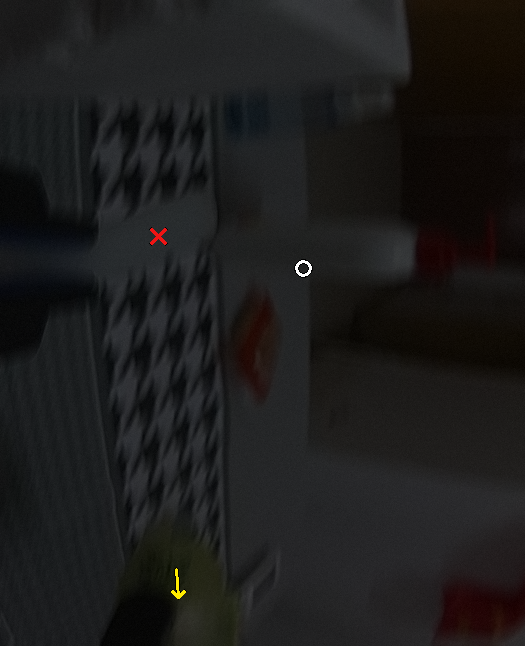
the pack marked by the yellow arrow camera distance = 14.3 centimetres.
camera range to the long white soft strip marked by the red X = 13.2 centimetres.
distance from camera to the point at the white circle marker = 33.3 centimetres.
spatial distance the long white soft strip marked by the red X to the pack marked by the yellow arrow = 11.5 centimetres.
